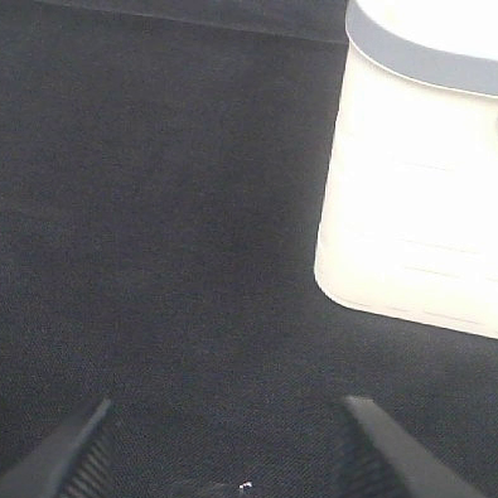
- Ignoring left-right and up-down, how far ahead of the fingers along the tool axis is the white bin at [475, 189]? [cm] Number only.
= 21.6
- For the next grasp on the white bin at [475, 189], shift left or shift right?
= right
